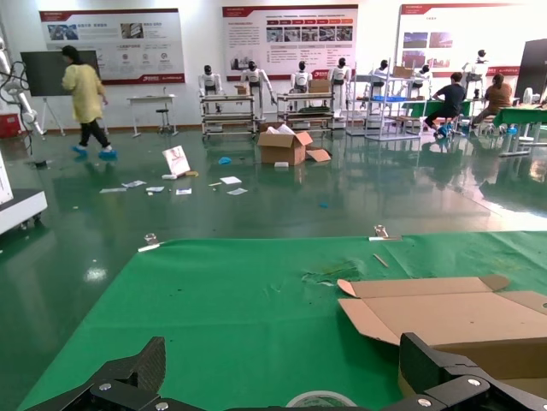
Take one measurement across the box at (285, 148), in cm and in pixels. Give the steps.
Physical size ≈ 57.3 cm
Edge pixels: (261, 148), (305, 148)
Apparent size = 305 - 261 = 44 px
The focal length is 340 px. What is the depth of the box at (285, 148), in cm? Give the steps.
Distance from the camera = focal length * physical size / apparent size = 340 * 57.3 / 44 = 442.8 cm
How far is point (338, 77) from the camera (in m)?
5.35
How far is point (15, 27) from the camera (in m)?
5.32
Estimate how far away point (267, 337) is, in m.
0.51
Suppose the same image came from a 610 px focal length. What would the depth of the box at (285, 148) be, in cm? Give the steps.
Distance from the camera = focal length * physical size / apparent size = 610 * 57.3 / 44 = 794.4 cm
